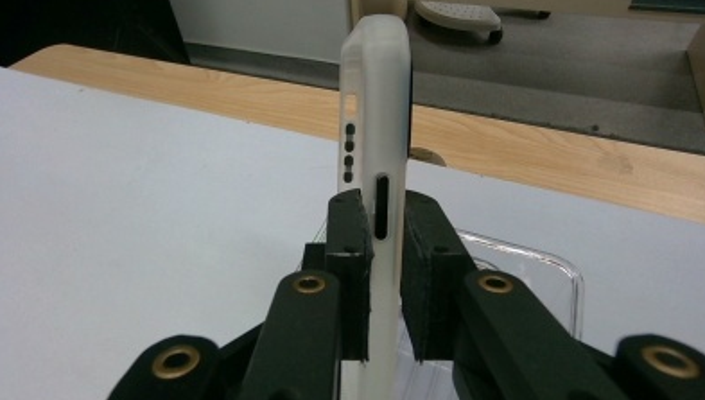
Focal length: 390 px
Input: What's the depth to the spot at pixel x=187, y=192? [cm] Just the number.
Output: 28.6
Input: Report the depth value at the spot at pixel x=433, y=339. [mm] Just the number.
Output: 81
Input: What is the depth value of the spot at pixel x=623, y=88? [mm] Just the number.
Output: 1398
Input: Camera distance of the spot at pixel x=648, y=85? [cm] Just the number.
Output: 139.8
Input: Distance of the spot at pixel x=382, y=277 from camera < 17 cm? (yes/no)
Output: Yes.
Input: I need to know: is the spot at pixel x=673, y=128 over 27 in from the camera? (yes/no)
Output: Yes.
